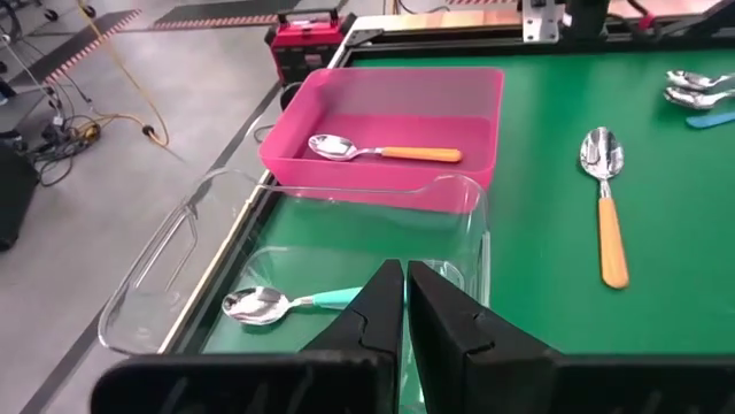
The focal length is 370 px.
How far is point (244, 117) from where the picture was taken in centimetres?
219.2

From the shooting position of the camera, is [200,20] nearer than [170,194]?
No

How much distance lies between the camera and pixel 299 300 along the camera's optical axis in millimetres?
339

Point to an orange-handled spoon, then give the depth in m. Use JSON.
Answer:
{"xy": [385, 150], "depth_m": 0.461}

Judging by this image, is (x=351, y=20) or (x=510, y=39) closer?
(x=510, y=39)

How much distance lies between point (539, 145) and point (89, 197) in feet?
7.45

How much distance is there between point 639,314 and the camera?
0.29 meters

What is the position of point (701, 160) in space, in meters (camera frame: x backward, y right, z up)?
(-0.380, 0.341, 0.052)

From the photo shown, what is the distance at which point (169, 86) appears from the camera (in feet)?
8.54

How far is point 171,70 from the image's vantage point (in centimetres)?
275.6

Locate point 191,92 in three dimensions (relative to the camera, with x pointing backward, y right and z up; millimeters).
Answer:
(-2490, -1210, 793)

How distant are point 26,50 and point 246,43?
2104 mm

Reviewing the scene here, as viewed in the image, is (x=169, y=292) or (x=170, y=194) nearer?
(x=169, y=292)

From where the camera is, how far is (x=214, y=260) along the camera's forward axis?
0.37 m

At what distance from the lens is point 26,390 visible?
1.28 metres

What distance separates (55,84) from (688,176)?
12.522 feet

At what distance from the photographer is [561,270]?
0.32 meters

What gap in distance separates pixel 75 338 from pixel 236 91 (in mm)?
1634
